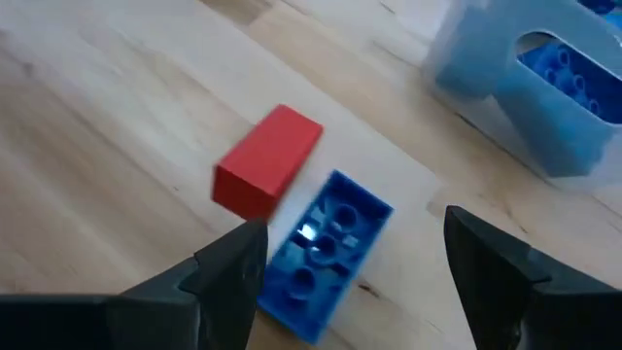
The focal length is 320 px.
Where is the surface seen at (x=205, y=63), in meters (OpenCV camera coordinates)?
(-0.063, -0.064, 0.179)

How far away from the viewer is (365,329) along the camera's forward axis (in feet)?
0.459

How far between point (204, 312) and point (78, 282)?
0.107 metres

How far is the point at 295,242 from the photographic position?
13.3cm

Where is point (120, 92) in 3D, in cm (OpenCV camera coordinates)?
(-10.4, -4.4, 16.6)

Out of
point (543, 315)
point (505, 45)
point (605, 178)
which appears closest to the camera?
point (543, 315)

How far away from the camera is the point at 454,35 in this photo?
0.159 meters

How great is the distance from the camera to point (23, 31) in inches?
6.75

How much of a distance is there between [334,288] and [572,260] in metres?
0.134

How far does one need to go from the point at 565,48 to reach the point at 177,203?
0.204 meters

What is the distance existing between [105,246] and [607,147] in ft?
0.763

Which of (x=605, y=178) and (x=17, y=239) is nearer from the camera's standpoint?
(x=17, y=239)

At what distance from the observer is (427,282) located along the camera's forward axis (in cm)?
15.1

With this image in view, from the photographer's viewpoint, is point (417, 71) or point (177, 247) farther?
point (417, 71)

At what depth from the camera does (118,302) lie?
3.8 centimetres

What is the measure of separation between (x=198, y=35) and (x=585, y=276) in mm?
203

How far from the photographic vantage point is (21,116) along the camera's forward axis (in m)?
0.155

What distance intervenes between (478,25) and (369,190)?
9.3cm

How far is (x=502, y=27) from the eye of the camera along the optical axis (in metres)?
0.138

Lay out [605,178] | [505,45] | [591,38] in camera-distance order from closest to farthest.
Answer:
[591,38], [505,45], [605,178]

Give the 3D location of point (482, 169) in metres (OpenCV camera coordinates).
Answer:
(0.095, -0.004, 0.178)

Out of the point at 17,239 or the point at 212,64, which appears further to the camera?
the point at 212,64

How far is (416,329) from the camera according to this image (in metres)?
0.143
